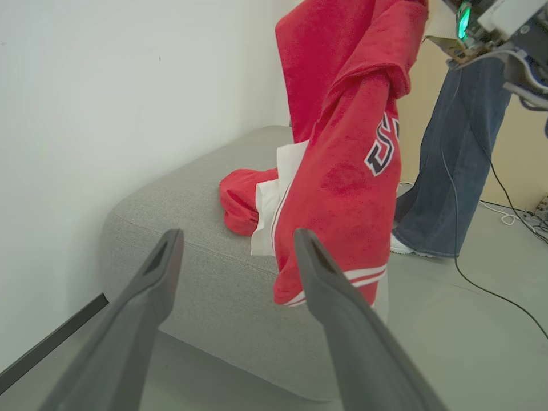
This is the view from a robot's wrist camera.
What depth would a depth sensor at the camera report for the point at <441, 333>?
77 cm
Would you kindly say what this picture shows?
It shows a red piece of clothing draped over a grey upholstered seat, with gripper fingers in the foreground and a person's jeans-clad leg in the background.
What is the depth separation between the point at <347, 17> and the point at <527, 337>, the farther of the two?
50 cm
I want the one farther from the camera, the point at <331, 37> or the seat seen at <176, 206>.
the seat seen at <176, 206>
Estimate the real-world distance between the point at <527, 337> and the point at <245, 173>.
91 cm
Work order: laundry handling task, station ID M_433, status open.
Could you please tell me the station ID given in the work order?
M_433
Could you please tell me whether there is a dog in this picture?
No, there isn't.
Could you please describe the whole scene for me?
A red garment with white stripes and white lettering hangs over a grey upholstered seat beside a white wall. Two dark gripper fingers reach in from the bottom, and part of another mechanical device with a green light is at the top right. Behind it, someone in blue jeans stands on a pale floor with cables running across it.
